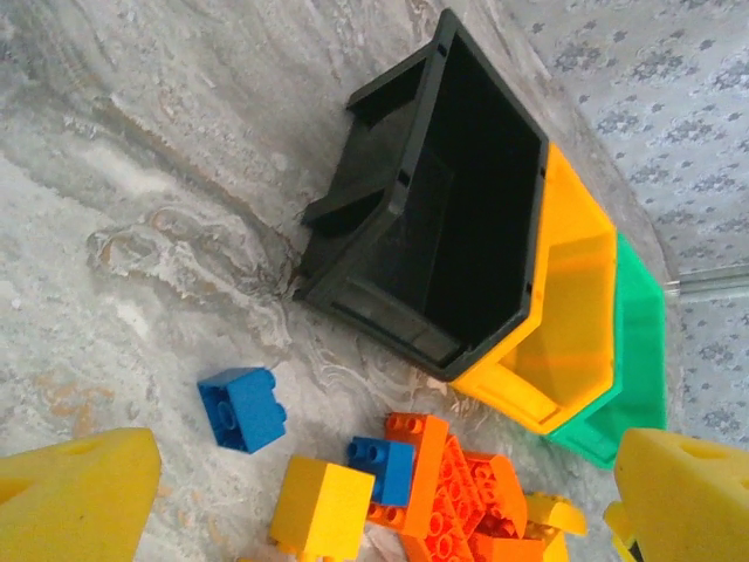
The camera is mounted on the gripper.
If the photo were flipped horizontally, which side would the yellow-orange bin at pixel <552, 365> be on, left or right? Left.
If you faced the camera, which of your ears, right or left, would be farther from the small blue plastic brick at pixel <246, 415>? Left.
